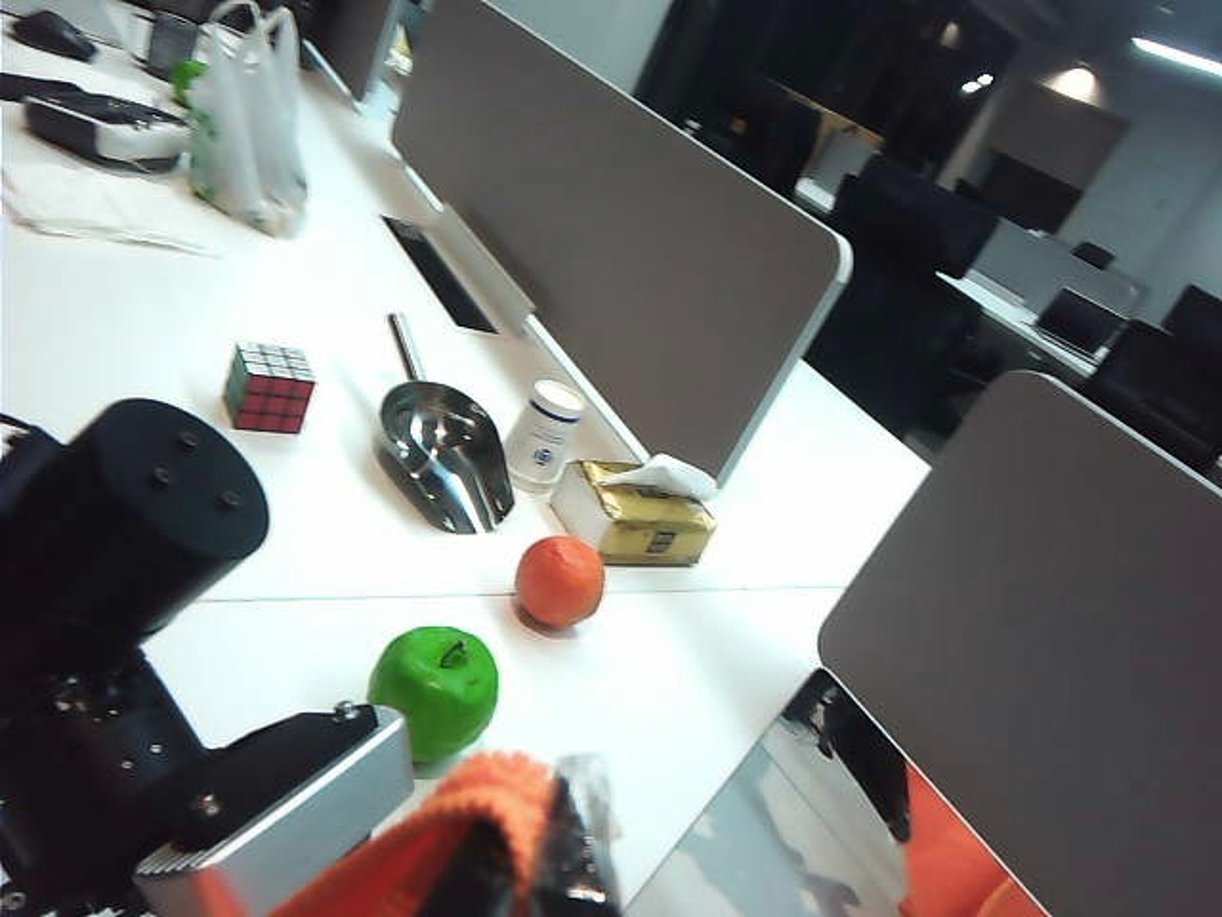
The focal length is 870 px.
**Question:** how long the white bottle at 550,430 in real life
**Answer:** around 0.117 m

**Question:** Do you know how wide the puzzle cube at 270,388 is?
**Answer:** around 0.074 m

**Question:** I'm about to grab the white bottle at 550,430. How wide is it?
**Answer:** around 0.055 m

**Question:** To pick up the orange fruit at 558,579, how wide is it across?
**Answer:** around 0.072 m

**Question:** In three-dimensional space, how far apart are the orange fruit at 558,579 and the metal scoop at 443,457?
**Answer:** around 0.201 m

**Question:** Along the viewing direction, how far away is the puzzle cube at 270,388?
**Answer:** around 0.752 m

